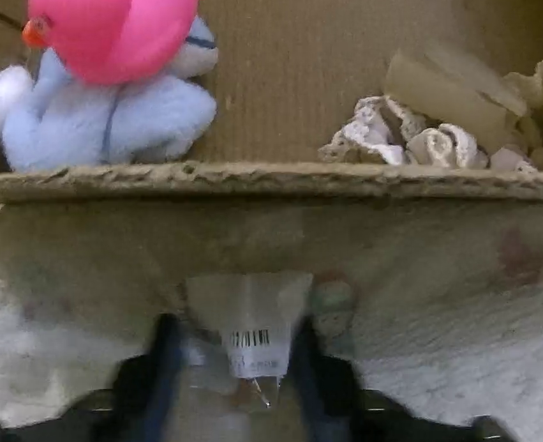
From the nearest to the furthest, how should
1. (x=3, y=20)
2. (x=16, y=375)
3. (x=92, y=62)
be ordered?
(x=92, y=62) → (x=16, y=375) → (x=3, y=20)

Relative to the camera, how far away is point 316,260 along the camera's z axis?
115 millimetres

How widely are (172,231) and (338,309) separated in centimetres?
5.9

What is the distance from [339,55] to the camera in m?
0.137

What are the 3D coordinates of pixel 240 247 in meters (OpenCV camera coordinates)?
(-0.009, 0.008, 0.119)

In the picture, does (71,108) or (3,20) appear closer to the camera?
(71,108)

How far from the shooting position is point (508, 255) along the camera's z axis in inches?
4.36

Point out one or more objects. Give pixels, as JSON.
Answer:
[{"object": "cardboard box", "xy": [241, 186]}, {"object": "clear labelled packet", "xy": [251, 329]}]

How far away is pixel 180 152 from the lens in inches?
4.82

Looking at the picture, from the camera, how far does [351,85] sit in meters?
0.135

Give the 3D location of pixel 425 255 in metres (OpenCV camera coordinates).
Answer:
(0.048, 0.010, 0.115)

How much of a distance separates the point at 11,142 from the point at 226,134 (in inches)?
2.92

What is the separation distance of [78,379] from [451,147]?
0.456 ft

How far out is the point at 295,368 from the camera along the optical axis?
4.00 inches

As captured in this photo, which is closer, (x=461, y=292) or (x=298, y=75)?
(x=461, y=292)

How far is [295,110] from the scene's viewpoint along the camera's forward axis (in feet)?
0.448

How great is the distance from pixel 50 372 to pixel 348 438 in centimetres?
10.6

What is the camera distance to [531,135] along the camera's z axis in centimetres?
11.1
